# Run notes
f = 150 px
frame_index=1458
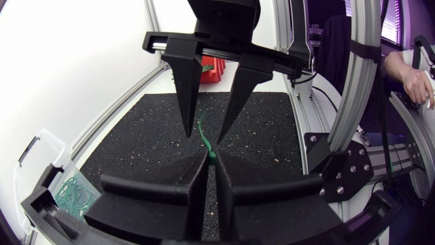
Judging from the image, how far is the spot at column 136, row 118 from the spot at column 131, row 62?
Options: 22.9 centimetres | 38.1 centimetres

38.1 centimetres

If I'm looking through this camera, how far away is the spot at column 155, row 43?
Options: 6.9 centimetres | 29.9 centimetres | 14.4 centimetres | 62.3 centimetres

14.4 centimetres

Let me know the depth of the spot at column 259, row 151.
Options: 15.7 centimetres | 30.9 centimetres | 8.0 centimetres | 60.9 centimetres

30.9 centimetres

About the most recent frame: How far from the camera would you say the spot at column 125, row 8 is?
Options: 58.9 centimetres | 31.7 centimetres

58.9 centimetres

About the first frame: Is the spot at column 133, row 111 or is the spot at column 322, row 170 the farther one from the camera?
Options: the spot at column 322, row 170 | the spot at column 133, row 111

the spot at column 133, row 111

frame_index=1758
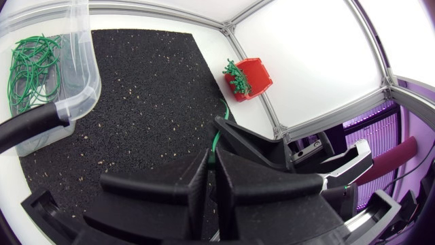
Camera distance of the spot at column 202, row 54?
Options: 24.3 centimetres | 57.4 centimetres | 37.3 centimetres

57.4 centimetres

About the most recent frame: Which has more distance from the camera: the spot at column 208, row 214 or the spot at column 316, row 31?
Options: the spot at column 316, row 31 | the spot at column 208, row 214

the spot at column 316, row 31

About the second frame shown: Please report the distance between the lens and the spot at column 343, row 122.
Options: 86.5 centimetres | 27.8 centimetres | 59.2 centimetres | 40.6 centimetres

59.2 centimetres

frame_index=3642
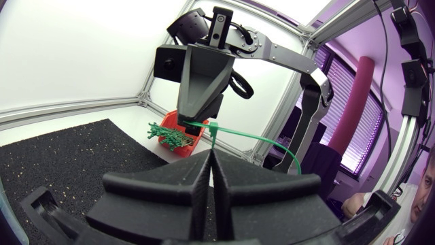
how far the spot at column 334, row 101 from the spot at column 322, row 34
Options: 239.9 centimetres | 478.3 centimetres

239.9 centimetres

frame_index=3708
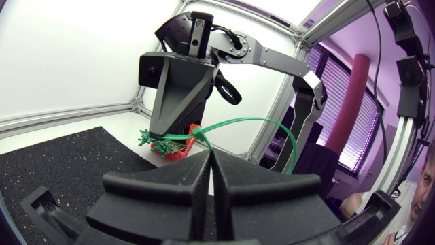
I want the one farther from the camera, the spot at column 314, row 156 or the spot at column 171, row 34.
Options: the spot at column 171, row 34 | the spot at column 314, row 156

the spot at column 314, row 156

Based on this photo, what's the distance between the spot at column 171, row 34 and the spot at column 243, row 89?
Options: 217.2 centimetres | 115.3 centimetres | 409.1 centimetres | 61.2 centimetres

61.2 centimetres

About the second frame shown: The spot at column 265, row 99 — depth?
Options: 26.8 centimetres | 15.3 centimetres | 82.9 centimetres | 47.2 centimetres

82.9 centimetres

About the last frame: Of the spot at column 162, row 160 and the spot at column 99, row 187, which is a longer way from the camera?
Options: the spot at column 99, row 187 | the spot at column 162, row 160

the spot at column 162, row 160

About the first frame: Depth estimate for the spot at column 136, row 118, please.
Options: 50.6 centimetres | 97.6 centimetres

50.6 centimetres

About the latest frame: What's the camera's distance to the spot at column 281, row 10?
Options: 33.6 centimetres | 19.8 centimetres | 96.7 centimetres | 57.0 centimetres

57.0 centimetres

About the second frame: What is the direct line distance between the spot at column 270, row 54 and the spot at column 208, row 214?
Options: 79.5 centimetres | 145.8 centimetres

79.5 centimetres

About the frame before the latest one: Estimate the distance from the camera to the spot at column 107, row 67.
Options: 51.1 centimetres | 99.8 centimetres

51.1 centimetres

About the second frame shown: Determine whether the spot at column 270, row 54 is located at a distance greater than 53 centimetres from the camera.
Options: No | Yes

Yes

